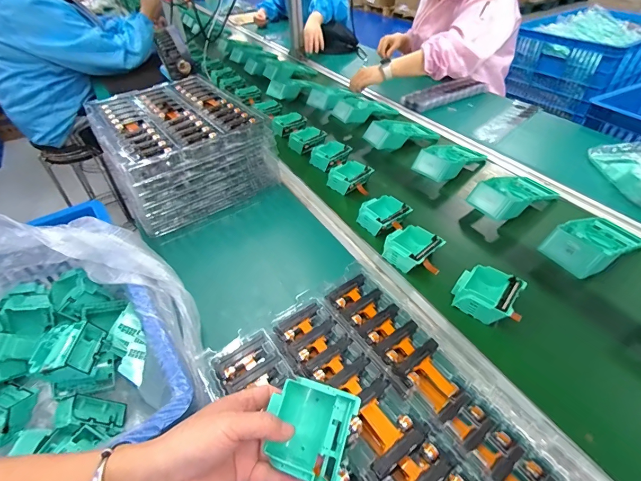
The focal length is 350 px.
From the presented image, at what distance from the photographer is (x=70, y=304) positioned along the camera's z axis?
601mm

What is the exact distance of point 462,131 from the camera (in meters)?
0.940

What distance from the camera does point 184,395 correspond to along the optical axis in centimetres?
38.0

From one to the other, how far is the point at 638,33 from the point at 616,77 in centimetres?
49.9

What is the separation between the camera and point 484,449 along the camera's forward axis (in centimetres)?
36.8

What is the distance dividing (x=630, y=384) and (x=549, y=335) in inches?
3.91

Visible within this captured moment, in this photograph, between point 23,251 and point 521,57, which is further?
point 521,57

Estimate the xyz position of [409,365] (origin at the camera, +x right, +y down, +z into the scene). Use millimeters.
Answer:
(104, 147, 411)

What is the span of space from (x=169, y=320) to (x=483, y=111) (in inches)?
38.78

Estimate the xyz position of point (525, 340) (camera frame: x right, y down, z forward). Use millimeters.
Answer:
(278, 136, 476)

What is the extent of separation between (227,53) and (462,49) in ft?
3.119

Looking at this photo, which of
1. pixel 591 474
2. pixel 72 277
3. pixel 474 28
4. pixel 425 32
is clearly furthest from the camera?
pixel 425 32

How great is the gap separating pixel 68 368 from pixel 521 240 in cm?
73.4

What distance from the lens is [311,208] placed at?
696 millimetres

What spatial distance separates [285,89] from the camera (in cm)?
110.5

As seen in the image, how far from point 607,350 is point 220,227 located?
632mm

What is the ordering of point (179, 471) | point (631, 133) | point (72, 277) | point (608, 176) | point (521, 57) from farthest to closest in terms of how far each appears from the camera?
1. point (521, 57)
2. point (631, 133)
3. point (608, 176)
4. point (72, 277)
5. point (179, 471)

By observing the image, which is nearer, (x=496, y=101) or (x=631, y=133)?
(x=631, y=133)

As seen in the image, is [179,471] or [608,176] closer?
[179,471]

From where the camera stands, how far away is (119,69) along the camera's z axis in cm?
136.1

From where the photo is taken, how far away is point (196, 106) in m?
0.755

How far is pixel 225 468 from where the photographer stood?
0.939 ft

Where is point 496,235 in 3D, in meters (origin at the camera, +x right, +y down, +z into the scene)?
(0.322, -0.009, 0.643)
